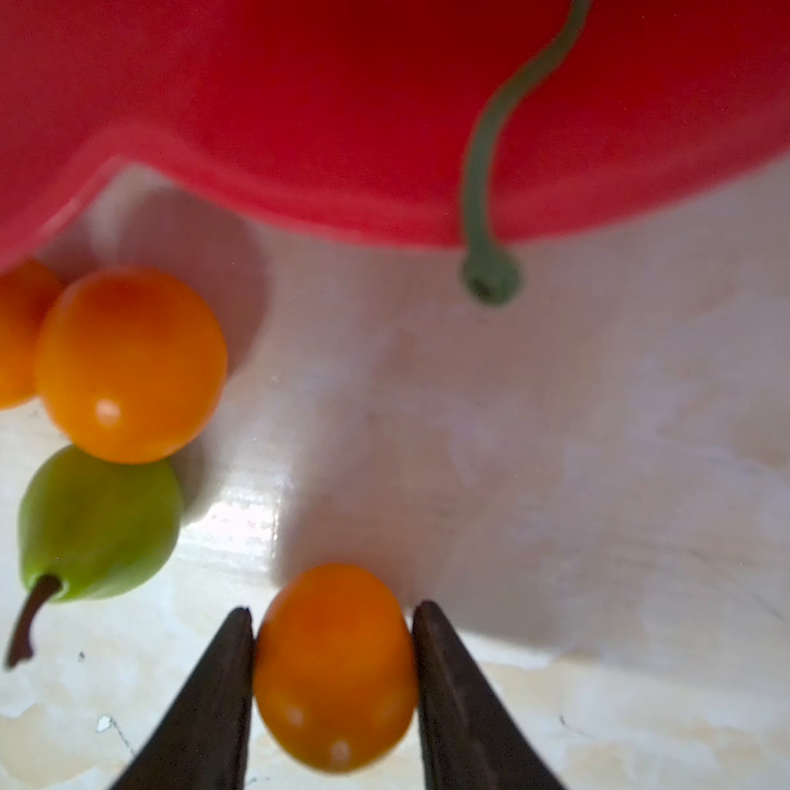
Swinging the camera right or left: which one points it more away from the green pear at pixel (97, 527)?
Right

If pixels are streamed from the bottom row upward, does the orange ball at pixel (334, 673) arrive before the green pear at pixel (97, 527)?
Yes

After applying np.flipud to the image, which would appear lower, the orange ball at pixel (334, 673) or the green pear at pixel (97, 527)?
The green pear

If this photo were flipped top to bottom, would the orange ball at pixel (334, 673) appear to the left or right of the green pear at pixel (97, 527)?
Right

